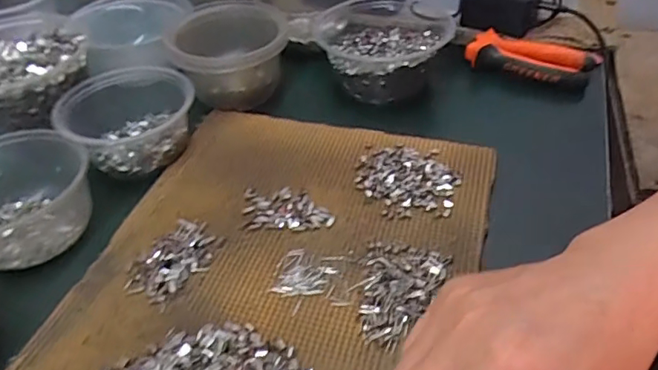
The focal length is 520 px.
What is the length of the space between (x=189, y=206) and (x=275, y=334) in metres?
0.14

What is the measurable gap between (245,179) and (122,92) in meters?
0.16

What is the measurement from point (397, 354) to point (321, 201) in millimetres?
137

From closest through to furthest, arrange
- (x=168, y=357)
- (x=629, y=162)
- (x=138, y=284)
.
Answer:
(x=168, y=357), (x=138, y=284), (x=629, y=162)

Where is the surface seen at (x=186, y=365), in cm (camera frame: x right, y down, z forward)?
(-8.0, 10.2, 29.5)

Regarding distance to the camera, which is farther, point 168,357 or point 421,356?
point 168,357

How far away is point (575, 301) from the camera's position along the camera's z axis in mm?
207

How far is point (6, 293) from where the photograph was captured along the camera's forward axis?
36.3 centimetres

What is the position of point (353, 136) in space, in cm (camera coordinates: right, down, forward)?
(2.2, -4.3, 46.6)

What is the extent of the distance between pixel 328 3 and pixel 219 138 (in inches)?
10.69

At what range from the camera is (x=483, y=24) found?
616mm

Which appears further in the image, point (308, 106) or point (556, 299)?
point (308, 106)

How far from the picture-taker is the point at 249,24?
20.70 inches

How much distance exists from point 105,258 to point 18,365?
3.30 inches

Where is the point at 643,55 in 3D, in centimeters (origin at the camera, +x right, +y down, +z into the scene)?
(34.3, -14.1, 57.0)

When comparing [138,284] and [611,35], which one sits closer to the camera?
[138,284]

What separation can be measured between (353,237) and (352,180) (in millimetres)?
60

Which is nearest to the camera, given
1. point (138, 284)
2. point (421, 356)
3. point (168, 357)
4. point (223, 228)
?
point (421, 356)

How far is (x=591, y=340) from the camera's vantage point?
19.5 centimetres

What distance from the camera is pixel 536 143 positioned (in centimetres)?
53.3

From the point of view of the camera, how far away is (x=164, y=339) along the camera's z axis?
324 mm

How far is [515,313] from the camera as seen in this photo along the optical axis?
20.5cm

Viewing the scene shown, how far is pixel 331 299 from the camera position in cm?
34.0
